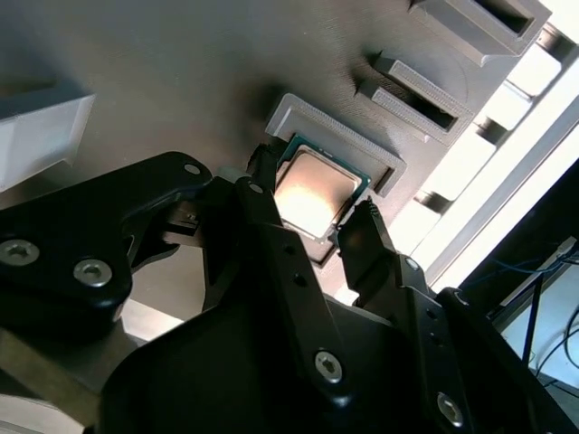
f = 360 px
**Question:** Along the viewing direction, how far away is the grey fixture plate at pixel <180, 82> (centimetres)? A rough figure will do. Digits only.
**Answer:** 14

**Question:** depth of point <151, 119>
[centimetres] A rough figure will do. Digits only.
**Answer:** 15

**Question:** From the camera, how far is point <515, 153> (centimetres)? A rough figure will do. Digits only.
**Answer:** 16

